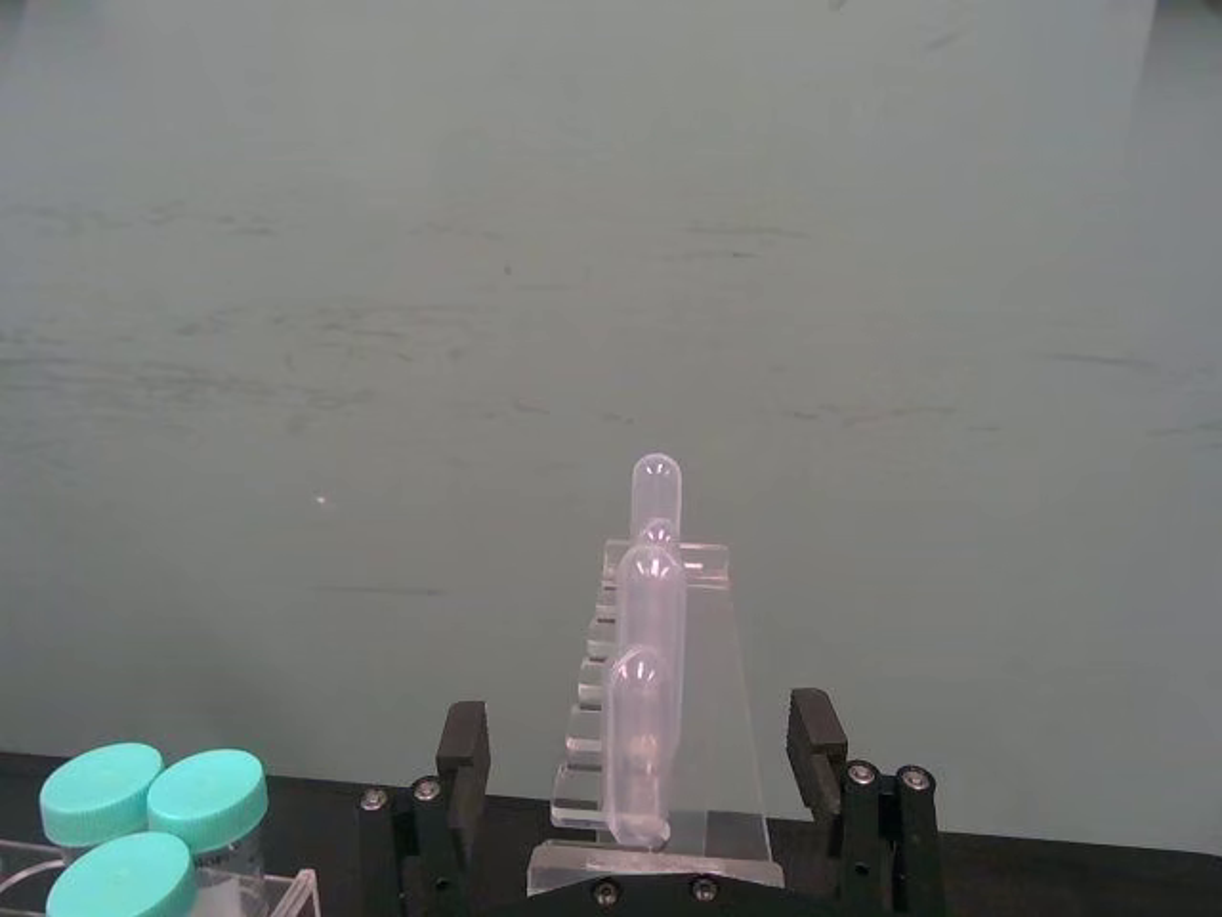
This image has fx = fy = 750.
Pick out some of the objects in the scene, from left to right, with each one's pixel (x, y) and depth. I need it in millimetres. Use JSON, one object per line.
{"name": "teal capped vial", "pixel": [98, 795], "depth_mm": 239}
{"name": "teal capped vial", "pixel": [214, 801], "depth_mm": 237}

